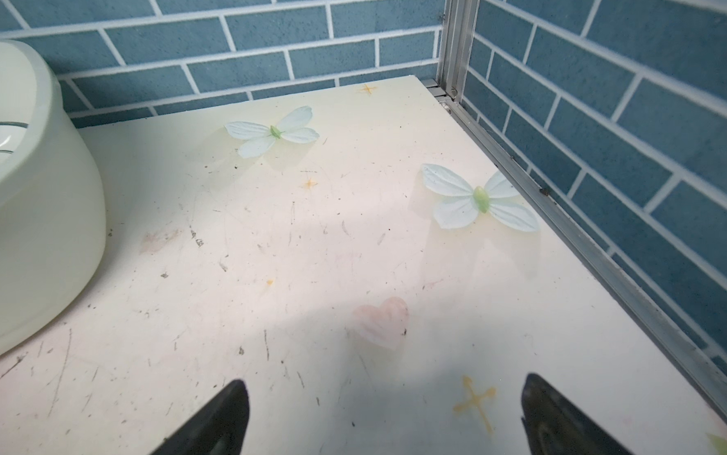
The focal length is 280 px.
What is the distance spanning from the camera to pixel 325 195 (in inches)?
10.19

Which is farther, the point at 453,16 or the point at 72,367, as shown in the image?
the point at 453,16

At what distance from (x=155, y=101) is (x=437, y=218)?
0.392m

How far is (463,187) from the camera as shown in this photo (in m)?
0.258

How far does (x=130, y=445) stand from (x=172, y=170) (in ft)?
0.743

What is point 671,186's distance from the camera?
194 mm

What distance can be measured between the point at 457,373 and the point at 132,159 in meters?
0.363

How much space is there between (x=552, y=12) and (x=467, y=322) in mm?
294

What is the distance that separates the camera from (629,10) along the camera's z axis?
0.200 metres

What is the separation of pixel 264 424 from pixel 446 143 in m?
0.282

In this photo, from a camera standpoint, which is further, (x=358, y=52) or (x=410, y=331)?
(x=358, y=52)

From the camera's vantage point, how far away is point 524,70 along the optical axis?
30.9 cm

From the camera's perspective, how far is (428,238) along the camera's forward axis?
221mm

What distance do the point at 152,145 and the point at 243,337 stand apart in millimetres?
261

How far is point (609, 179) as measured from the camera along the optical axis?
23.9 cm

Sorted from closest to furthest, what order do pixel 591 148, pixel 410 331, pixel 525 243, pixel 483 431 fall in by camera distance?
pixel 483 431 → pixel 410 331 → pixel 525 243 → pixel 591 148

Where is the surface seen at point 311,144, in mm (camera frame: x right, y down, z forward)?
(-57, -86, 314)

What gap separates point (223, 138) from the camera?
32.9 cm

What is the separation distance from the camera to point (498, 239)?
0.709 ft

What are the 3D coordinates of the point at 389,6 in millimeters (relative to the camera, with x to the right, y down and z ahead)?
(36, -277, 373)

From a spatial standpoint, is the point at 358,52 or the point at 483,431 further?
the point at 358,52

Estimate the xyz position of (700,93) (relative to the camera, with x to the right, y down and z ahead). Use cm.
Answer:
(22.2, -8.3, 17.0)

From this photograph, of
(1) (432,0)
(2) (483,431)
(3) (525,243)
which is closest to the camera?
(2) (483,431)
